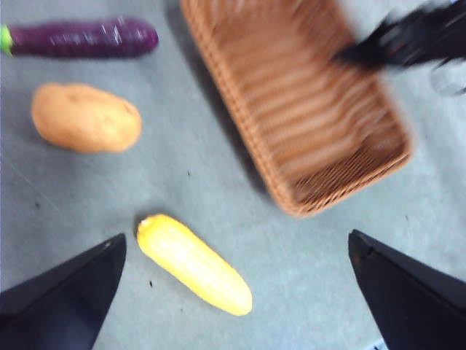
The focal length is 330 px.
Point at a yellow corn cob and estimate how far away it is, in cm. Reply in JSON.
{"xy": [193, 265], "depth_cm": 30.3}
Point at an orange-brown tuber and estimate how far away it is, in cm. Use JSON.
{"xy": [86, 117], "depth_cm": 29.0}
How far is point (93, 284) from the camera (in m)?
0.103
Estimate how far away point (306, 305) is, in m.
0.383
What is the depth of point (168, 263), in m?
0.300
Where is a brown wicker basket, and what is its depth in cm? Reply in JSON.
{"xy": [306, 109], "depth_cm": 47.2}
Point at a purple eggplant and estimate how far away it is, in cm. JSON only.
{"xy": [84, 38], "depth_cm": 34.0}
